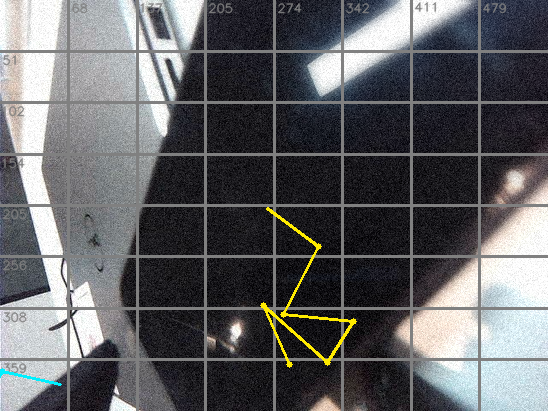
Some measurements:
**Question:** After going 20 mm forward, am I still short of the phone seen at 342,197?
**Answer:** no

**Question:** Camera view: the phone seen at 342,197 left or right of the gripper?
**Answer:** right

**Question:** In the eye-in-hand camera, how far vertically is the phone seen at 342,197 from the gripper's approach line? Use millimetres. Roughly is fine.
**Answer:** up 39 mm

